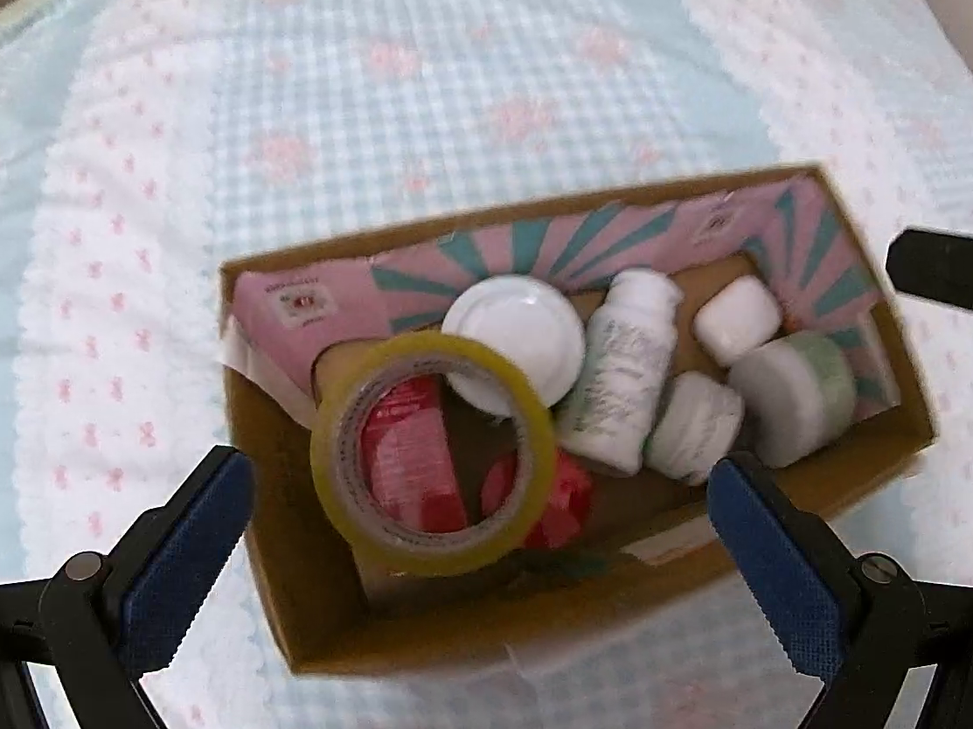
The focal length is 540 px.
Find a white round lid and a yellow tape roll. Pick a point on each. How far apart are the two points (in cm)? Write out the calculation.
White round lid: at (519, 315), depth ≈ 26.6 cm
Yellow tape roll: at (393, 545), depth ≈ 19.8 cm
Gap across the image ≈ 10.5 cm
Depth gap = 26.6 − 19.8 = 6.8 cm
Distance = √(gap across the image² + depth gap²) = √(10.5² + 6.8²) = 12.5 cm
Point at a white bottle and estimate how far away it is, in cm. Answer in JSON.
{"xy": [631, 336], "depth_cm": 27.4}
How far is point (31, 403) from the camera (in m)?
0.285
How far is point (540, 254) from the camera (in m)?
0.266
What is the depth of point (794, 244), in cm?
28.9
